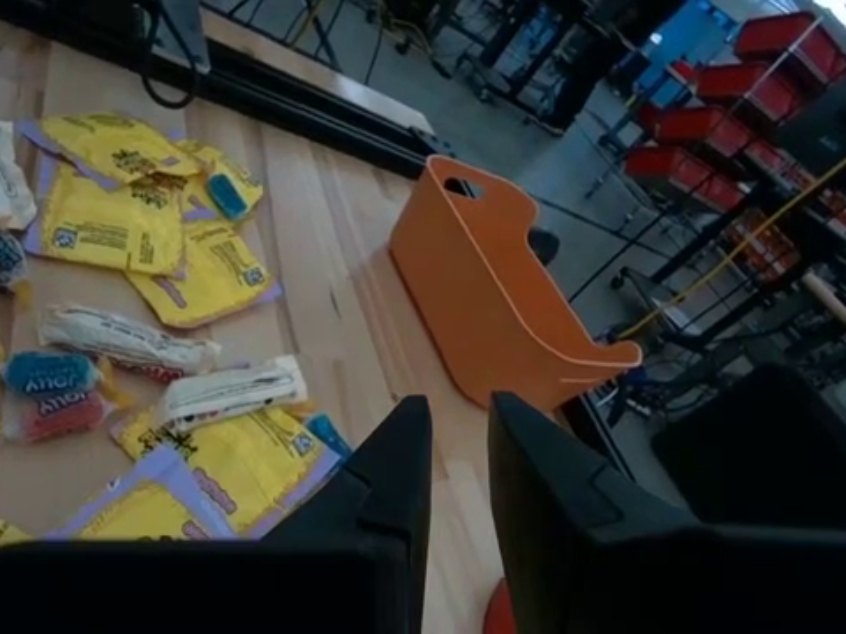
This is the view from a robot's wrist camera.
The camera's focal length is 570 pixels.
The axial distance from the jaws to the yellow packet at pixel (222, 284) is 0.219 m.
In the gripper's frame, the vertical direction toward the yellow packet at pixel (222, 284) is down.
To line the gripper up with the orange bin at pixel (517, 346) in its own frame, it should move 0.068 m right and 0.086 m down.
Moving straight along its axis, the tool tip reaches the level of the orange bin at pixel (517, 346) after 0.236 m.
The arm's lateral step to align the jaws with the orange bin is 0.068 m right.
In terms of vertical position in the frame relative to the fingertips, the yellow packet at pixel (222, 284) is further up.
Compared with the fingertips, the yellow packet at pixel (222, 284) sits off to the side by 0.108 m left.
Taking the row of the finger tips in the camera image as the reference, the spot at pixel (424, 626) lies below it.
